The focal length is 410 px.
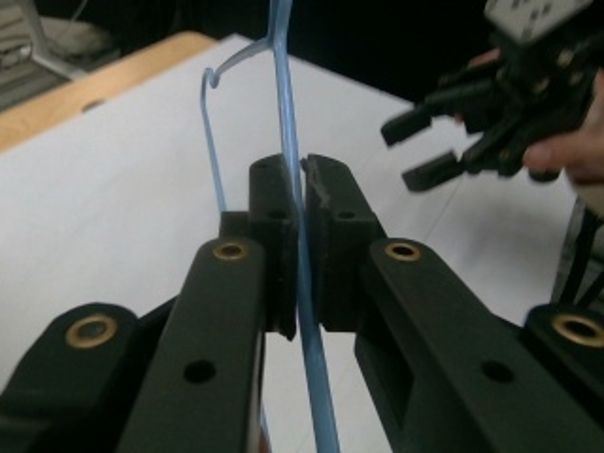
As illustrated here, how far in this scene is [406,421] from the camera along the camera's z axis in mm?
65

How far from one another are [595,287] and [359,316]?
1228 millimetres

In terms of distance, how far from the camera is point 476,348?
58mm

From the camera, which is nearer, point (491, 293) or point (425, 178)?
point (425, 178)

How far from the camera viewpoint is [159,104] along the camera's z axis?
0.483m

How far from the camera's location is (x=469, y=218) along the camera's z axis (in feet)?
1.373

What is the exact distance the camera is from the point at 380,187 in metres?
0.432

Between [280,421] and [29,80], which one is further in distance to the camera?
[29,80]

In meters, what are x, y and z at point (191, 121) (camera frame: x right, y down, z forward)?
(-0.129, -0.122, 0.469)

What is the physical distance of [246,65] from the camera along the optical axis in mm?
579

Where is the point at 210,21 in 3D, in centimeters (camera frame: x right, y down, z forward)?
(-34.1, -76.0, 149.0)

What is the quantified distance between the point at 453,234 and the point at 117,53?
1991 mm

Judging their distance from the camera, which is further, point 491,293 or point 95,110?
point 95,110

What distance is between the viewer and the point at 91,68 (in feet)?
5.765

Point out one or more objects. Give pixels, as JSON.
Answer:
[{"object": "wire", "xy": [293, 178]}]

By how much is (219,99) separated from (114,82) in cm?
16.4

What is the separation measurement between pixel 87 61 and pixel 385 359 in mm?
2139

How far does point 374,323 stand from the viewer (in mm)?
80
